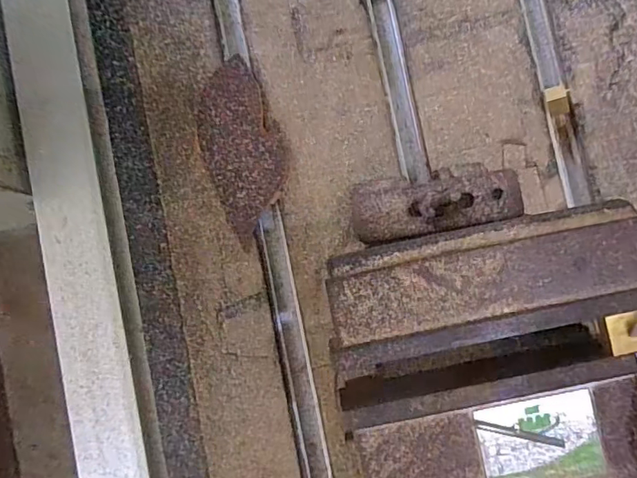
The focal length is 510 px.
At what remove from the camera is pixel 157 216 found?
32.3 centimetres

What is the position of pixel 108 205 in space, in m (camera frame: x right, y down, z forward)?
(-0.138, -0.022, 0.331)

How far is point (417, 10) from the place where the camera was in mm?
330

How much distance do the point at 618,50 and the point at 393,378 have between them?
259 millimetres

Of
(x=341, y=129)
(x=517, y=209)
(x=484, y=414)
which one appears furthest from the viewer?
(x=341, y=129)

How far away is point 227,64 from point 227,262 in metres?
0.126

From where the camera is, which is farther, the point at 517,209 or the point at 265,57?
the point at 265,57

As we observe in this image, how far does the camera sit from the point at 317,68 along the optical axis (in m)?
0.329

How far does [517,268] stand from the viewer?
0.217 meters

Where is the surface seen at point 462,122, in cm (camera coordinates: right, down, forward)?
(9.2, -7.5, 32.6)

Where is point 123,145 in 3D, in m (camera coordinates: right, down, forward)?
(-0.125, -0.060, 0.326)

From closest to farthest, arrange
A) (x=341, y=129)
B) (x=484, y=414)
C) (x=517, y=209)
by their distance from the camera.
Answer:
(x=484, y=414), (x=517, y=209), (x=341, y=129)

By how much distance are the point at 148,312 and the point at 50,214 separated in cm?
9.2

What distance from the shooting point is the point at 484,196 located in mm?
298

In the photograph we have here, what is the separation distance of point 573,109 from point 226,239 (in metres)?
0.238

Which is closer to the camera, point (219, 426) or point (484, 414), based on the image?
point (484, 414)

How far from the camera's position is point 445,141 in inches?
12.82

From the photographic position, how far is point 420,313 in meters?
0.215

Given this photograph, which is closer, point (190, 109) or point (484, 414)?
point (484, 414)

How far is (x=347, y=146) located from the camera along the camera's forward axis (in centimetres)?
32.6

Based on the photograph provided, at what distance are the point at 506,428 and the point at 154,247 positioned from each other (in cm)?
22.7

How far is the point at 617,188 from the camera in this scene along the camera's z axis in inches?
12.64

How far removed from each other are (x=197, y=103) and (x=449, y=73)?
6.44 inches
